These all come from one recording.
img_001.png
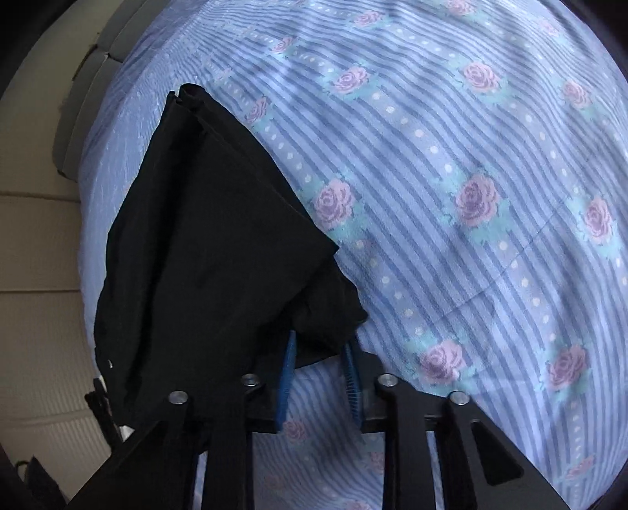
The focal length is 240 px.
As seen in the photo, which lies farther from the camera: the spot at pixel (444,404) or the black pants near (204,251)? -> The black pants near (204,251).
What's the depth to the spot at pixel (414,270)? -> Approx. 10.2 cm.
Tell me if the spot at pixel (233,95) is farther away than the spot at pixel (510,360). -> Yes.
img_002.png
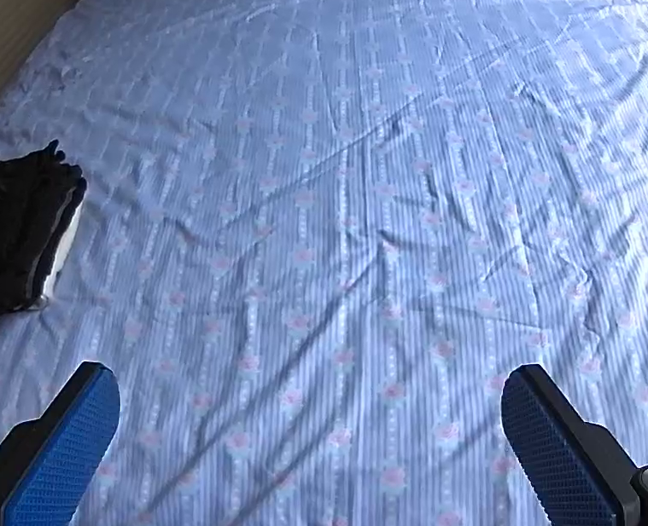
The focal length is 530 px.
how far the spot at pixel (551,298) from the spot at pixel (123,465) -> Approx. 49.9 cm.
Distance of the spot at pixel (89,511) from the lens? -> Approx. 49.9 cm.
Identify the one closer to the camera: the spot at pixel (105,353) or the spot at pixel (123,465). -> The spot at pixel (123,465).
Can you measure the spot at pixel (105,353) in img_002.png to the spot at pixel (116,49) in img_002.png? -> Approx. 80.7 cm.
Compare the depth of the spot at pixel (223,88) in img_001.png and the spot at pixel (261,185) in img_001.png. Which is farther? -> The spot at pixel (223,88) in img_001.png.
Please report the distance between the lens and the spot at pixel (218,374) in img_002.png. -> Approx. 56.4 cm.
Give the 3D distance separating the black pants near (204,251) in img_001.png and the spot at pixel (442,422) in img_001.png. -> Approx. 15.4 cm.
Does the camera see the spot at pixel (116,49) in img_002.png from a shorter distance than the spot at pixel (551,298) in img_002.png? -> No.
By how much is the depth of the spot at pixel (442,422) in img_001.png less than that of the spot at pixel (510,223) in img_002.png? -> 54.6 cm.
